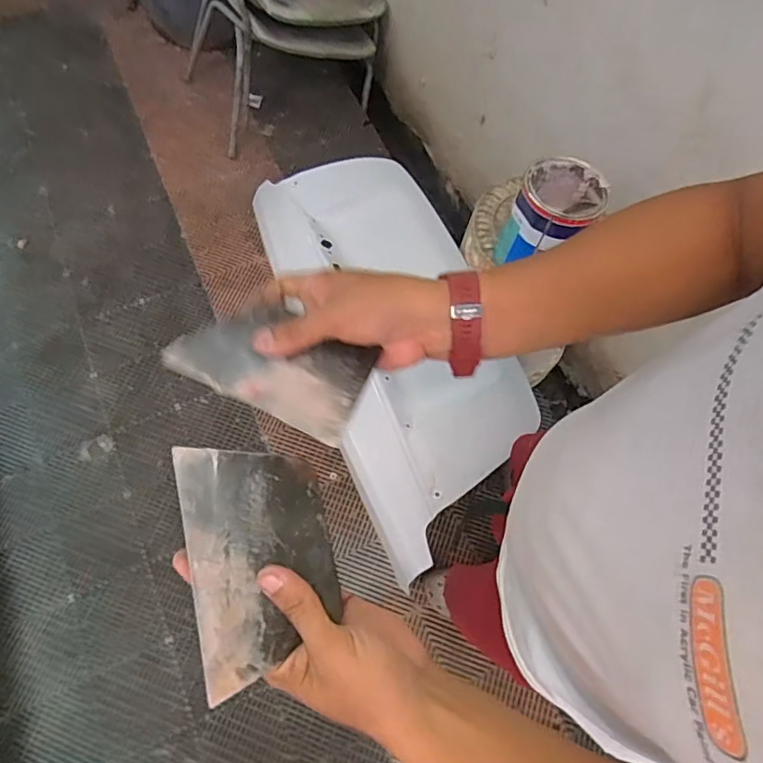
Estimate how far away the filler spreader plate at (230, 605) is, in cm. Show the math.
Edges: (174, 447), (212, 709)
Physical span ≈ 17.1 cm
Apparent span = √((212 - 174)² + (709 - 447)²) = 265 px
Focal length ≈ 530 px
Distance = focal length · physical span / apparent span = 530 · 17.1 / 265 = 34.2 cm
